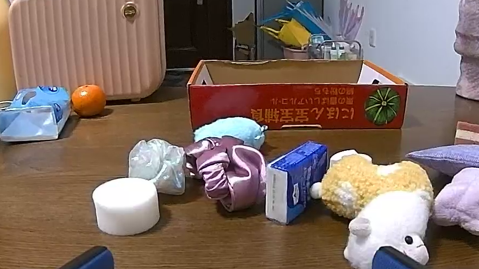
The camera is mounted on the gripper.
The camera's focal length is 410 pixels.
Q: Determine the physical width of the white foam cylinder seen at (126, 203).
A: Approx. 5.7 cm.
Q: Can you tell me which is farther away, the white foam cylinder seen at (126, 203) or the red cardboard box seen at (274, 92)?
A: The red cardboard box.
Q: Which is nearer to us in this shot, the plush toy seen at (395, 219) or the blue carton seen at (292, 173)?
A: The plush toy.
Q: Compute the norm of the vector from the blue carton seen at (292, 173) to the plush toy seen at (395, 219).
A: Approx. 10.1 cm.
